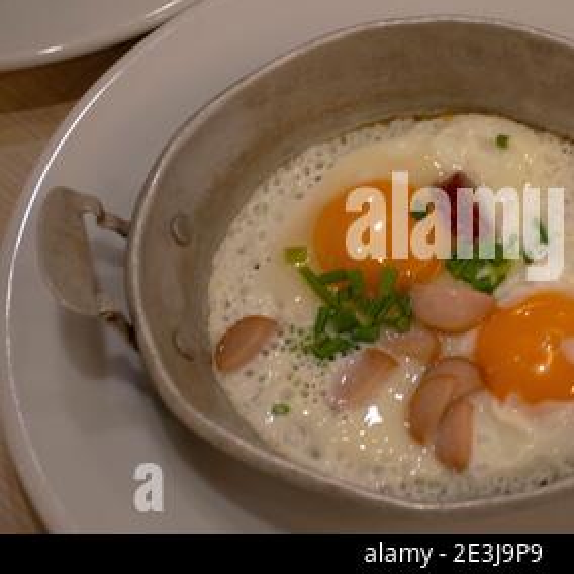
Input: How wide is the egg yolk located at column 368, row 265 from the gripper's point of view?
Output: 3.6 centimeters.
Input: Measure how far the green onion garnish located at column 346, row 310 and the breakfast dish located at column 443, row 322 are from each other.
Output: 2.7 centimeters.
